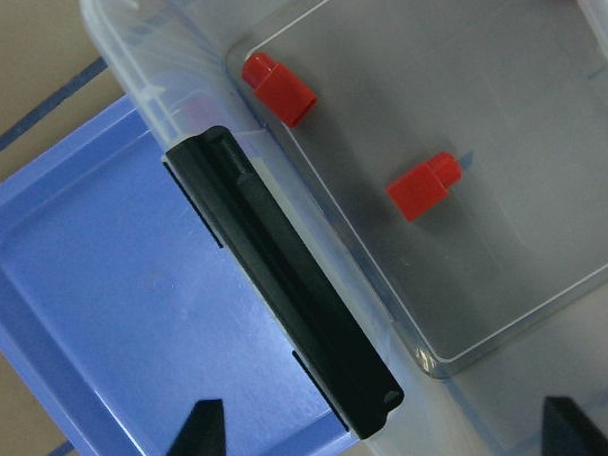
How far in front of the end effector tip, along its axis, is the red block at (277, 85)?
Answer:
Around 24.2 cm to go.
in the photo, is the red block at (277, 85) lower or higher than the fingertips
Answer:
In the photo, the red block at (277, 85) appears higher than the fingertips.
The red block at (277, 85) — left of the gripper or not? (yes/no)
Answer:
Yes
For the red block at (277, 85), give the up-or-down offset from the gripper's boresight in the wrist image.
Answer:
That's 13.1 cm up, gripper frame.
